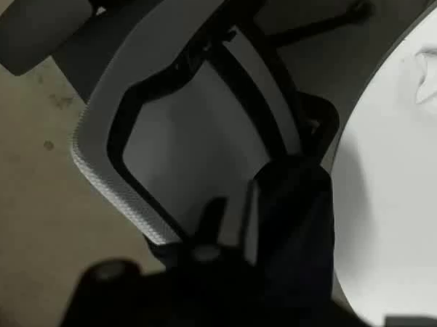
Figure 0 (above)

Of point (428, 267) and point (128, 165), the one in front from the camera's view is point (128, 165).
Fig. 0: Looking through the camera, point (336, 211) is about 79.0 cm away.
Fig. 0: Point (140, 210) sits 49.6 cm from the camera.
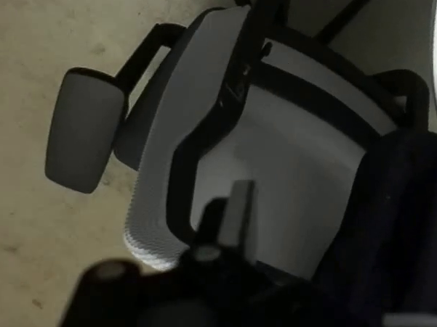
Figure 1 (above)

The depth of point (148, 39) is 100.0 cm.
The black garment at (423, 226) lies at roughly 41.7 cm from the camera.
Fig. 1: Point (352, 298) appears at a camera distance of 38.5 cm.
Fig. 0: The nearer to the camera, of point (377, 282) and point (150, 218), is point (150, 218).
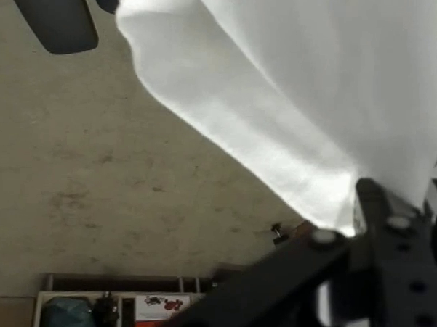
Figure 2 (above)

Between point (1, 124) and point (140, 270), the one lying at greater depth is point (140, 270).
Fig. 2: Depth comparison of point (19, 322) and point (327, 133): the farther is point (19, 322).
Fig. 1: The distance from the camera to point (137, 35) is 148.5 cm.
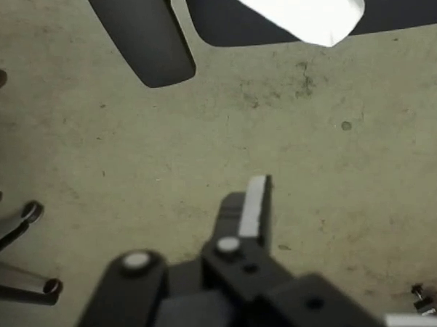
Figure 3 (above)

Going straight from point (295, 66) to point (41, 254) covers 131.1 cm.
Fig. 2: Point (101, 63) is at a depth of 180.2 cm.
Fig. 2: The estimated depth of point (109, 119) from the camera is 201.0 cm.
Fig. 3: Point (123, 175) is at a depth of 192.7 cm.
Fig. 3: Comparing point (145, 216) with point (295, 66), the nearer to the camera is point (295, 66).
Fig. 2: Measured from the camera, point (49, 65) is 178.9 cm away.
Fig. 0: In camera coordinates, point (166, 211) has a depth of 54.6 cm.
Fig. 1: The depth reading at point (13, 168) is 185.4 cm.
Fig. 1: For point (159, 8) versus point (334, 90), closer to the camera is point (334, 90).
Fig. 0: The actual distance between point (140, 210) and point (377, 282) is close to 49.8 cm.
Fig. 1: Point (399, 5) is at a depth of 128.4 cm.
